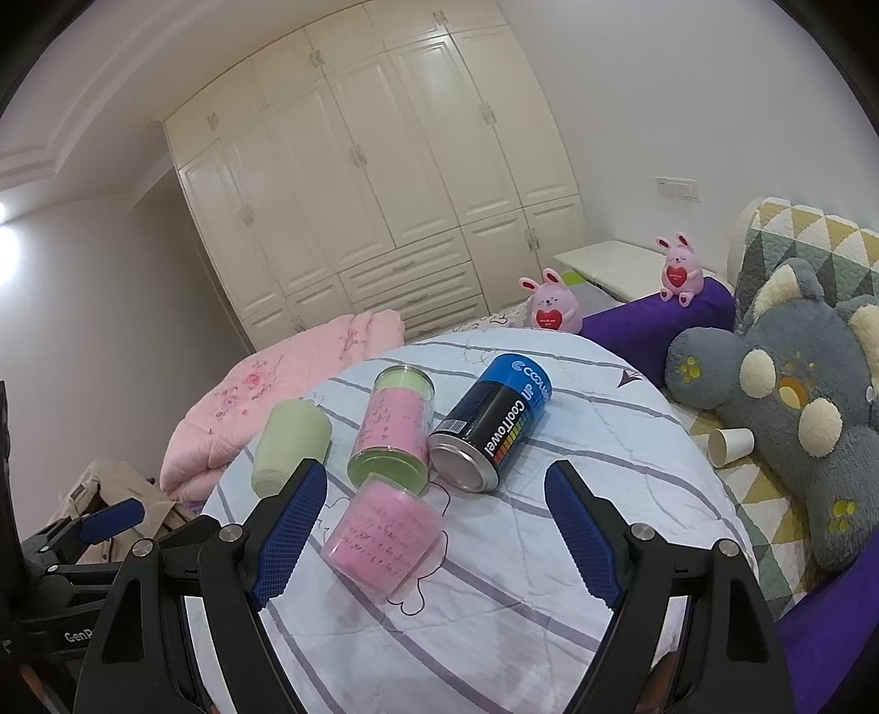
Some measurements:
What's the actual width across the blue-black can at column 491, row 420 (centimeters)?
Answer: 6.2
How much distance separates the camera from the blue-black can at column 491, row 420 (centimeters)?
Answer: 24.4
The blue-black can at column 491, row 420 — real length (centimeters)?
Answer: 12.6
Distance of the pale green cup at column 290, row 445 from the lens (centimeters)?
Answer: 31.5
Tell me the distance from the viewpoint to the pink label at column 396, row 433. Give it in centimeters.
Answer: 26.5
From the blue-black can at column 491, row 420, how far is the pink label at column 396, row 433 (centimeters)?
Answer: 7.6
